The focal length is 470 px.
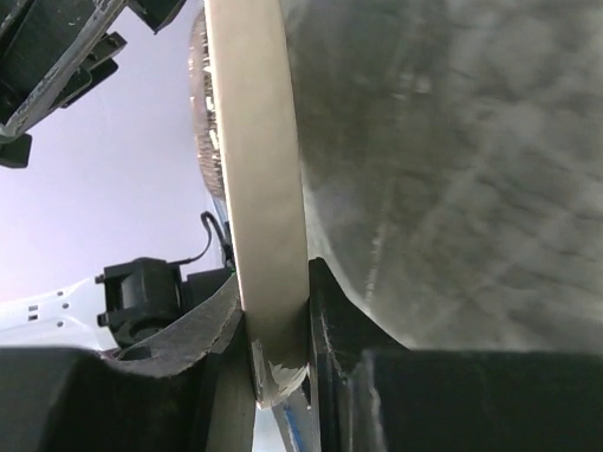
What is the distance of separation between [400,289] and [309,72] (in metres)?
0.13

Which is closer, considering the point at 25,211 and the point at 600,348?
the point at 600,348

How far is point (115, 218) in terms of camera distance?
76.0cm

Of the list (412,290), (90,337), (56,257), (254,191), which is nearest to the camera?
(254,191)

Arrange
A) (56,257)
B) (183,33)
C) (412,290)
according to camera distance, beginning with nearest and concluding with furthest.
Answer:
(412,290)
(183,33)
(56,257)

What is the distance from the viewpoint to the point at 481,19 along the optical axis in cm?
12.2

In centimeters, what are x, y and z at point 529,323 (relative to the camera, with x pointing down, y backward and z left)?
(2.6, -12.6, -6.2)

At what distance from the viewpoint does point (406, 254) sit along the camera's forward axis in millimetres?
184

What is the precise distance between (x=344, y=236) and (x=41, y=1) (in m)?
0.16

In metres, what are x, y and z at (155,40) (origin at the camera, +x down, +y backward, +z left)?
(-0.251, -0.618, 0.198)

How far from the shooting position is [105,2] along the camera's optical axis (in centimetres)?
15.4

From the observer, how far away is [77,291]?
1.535ft

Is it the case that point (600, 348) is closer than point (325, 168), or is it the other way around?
point (600, 348)

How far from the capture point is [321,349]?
7.8 centimetres

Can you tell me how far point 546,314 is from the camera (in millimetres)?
119

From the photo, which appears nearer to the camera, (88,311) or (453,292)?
(453,292)

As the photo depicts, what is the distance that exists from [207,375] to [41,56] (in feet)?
0.52

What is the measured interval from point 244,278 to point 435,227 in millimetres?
88

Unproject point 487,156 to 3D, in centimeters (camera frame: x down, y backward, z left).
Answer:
(-2.0, -13.0, -5.2)

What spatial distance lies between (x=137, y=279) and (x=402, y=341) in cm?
34.7

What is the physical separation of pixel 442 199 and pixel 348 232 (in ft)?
0.29

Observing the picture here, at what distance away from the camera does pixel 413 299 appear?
0.605 feet

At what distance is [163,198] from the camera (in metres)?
0.77
